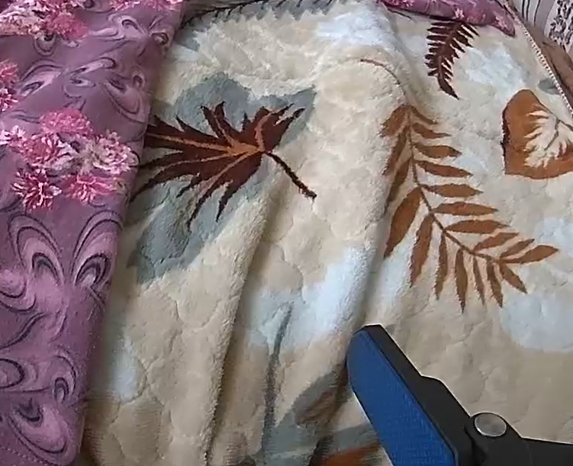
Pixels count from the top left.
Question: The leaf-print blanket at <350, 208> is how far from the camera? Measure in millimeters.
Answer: Maybe 215 mm.

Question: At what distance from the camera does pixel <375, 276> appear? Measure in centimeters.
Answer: It's 20.7 cm away.

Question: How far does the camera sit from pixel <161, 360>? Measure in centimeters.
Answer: I'd say 16.8 cm.

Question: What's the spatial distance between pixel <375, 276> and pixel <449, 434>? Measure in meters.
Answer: 0.130 m or so.

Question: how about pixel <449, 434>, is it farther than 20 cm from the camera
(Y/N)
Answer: N.

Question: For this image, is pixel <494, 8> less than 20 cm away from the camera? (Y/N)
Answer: N.

